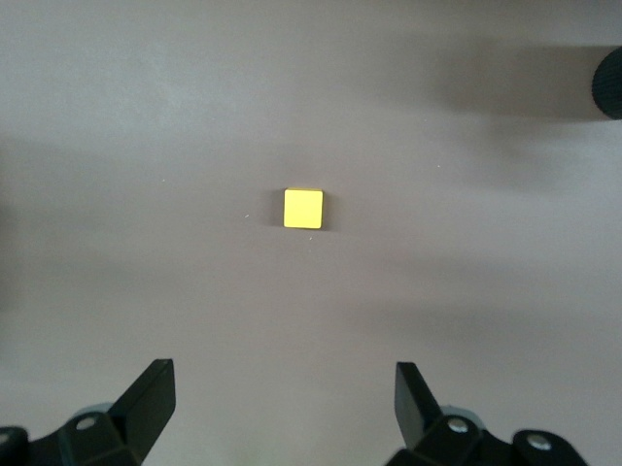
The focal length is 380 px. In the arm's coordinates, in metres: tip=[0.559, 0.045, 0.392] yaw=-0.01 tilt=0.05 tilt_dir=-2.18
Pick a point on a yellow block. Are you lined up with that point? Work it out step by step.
Yellow block: pixel (302, 208)
Where the gripper would land: (311, 231)
Offset right in the image ≈ -0.010 m
Offset up in the image ≈ 0.039 m
Image right, in the arm's axes = (cos(yaw), sin(yaw)) = (cos(-0.01), sin(-0.01)) = (1.000, -0.010)
Image up, in the arm's axes = (-sin(yaw), cos(yaw)) = (0.010, 1.000)
Move = offset right × image right + offset up × image up = -0.010 × (1.000, -0.010) + 0.039 × (0.010, 1.000) = (-0.010, 0.039) m
New position = tip + move = (0.559, 0.045) + (-0.010, 0.039) = (0.549, 0.084) m
Distance to move = √((-0.010)² + 0.039²) = 0.040 m
Lined up (within 0.02 m)? 0.040 ≥ 0.02, so no
